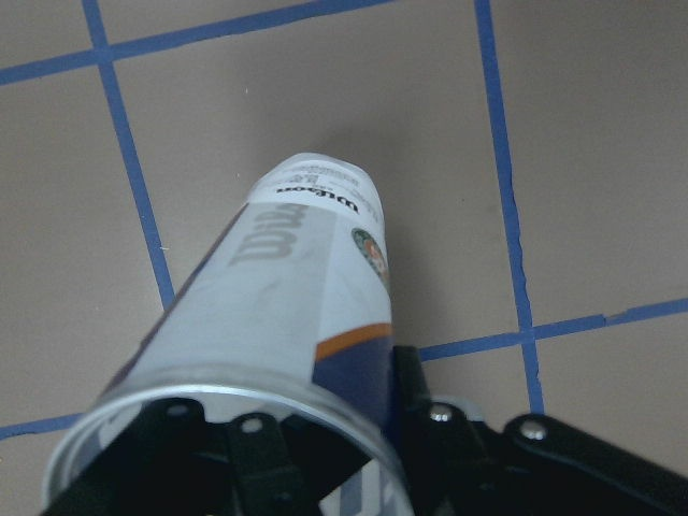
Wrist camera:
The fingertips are 7 inches off the work surface.
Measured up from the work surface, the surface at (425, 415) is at 9 inches.
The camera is 13 inches above the work surface.
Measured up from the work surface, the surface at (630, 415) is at 0 inches.
